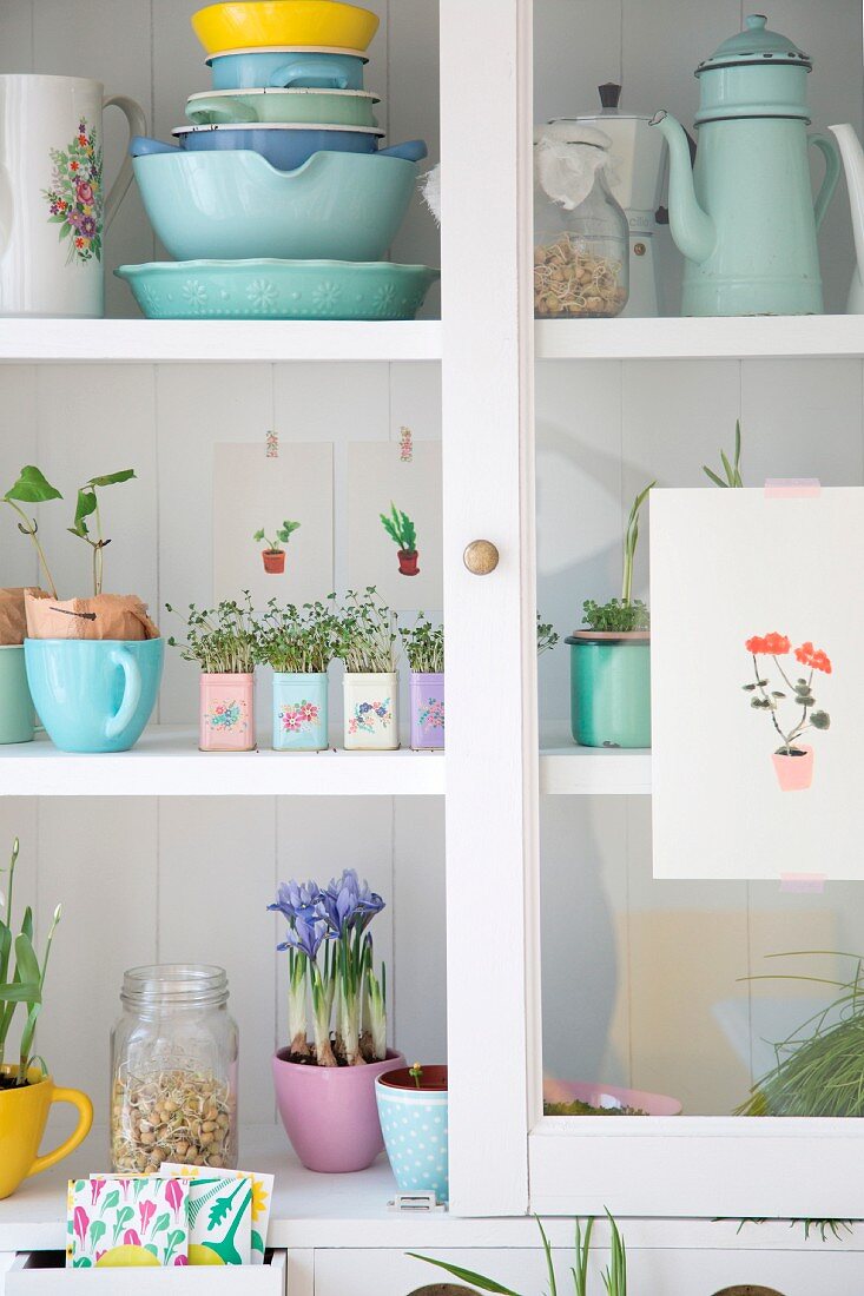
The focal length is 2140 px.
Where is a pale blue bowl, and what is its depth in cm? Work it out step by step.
Location: (275, 204)
Edge pixels: (143, 198), (408, 206)
Span in the image = √((408 - 143)² + (206 - 198)²) = 265 px
Physical span ≈ 22.2 cm
Depth = focal length · physical span / span in the image = 2140 · 22.2 / 265 = 179.3 cm
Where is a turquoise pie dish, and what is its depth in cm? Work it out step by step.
Location: (278, 289)
Edge pixels: (114, 271), (428, 289)
Span in the image = √((428 - 114)² + (289 - 271)²) = 315 px
Physical span ≈ 26.3 cm
Depth = focal length · physical span / span in the image = 2140 · 26.3 / 315 = 178.7 cm
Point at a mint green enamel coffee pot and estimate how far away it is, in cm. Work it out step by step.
Location: (750, 180)
Edge pixels: (747, 312), (752, 14)
Span in the image = √((752 - 747)² + (312 - 14)²) = 298 px
Physical span ≈ 24.2 cm
Depth = focal length · physical span / span in the image = 2140 · 24.2 / 298 = 173.8 cm
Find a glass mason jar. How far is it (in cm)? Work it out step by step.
Location: (172, 1070)
Edge pixels: (170, 1161), (178, 963)
Span in the image = √((178 - 170)² + (1161 - 963)²) = 198 px
Physical span ≈ 16.8 cm
Depth = focal length · physical span / span in the image = 2140 · 16.8 / 198 = 181.6 cm
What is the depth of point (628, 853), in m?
1.747
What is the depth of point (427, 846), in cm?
201.4
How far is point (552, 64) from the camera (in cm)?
172.1
